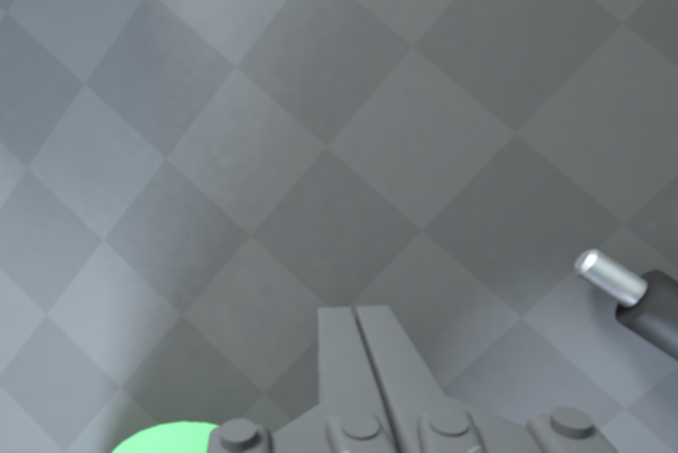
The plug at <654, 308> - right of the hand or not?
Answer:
yes
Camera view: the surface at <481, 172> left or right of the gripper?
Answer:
Right, no doubt.
